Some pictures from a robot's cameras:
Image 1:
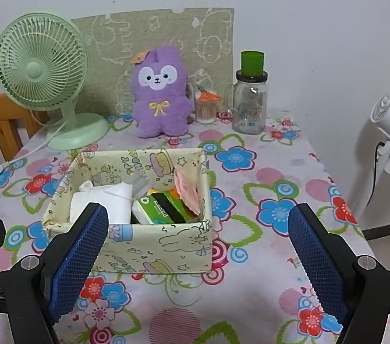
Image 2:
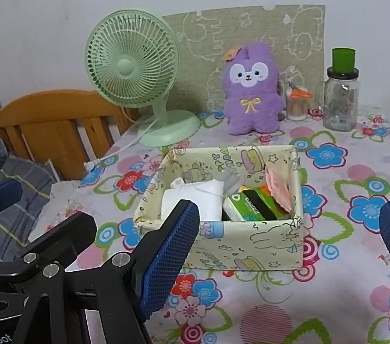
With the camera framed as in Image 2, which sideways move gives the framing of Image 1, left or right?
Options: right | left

right

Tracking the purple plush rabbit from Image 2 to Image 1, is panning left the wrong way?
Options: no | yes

no

